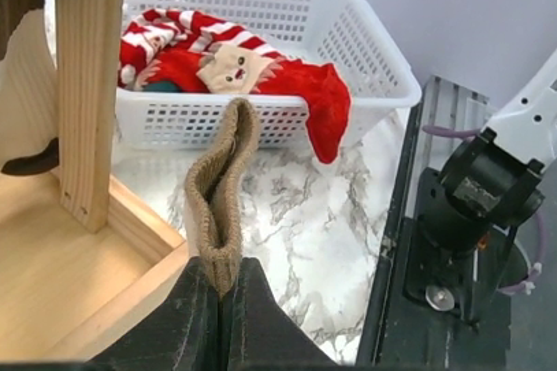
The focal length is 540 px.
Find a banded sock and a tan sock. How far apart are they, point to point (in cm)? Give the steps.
Banded sock: at (6, 100), depth ≈ 37.0 cm
Tan sock: at (212, 216), depth ≈ 12.7 cm
Gap across the image ≈ 17.8 cm
Depth gap = 37.0 − 12.7 = 24.3 cm
Distance = √(gap across the image² + depth gap²) = √(17.8² + 24.3²) = 30.1 cm
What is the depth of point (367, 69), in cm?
66.6
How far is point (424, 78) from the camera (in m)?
0.808
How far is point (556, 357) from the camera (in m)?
0.528
